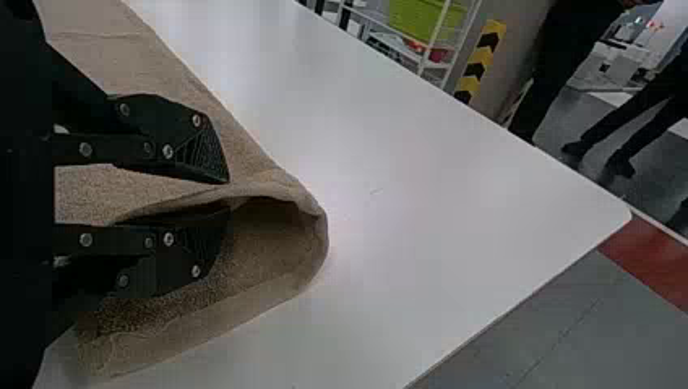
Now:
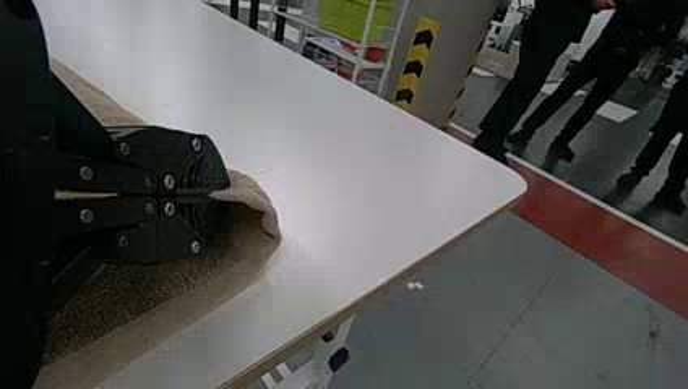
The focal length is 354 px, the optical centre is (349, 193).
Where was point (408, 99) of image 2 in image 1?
[464, 101]
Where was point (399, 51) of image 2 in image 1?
[464, 52]
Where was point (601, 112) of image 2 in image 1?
[672, 129]
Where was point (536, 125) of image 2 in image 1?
[599, 137]
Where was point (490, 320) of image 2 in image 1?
[536, 332]
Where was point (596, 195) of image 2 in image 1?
[658, 218]
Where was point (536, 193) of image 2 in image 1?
hidden
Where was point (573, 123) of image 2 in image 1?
[638, 139]
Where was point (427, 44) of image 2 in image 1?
[491, 47]
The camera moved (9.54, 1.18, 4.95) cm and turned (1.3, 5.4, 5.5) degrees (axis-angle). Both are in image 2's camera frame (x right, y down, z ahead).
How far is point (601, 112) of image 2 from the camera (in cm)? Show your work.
Same point in image 1: (672, 129)
Lens distortion: small
Without the rotation = (672, 129) rotated by (-1.3, -5.4, -5.5) degrees = (608, 115)
Disparity in x = 608 - 601 = 7 px, too small to triangulate
Depth by eye ≈ 528.5 cm
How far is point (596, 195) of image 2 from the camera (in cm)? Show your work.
Same point in image 1: (658, 218)
Lens distortion: small
Without the rotation = (658, 218) rotated by (-1.3, -5.4, -5.5) degrees = (605, 198)
Disparity in x = 605 - 596 = 9 px, too small to triangulate
Depth by eye ≈ 261.7 cm
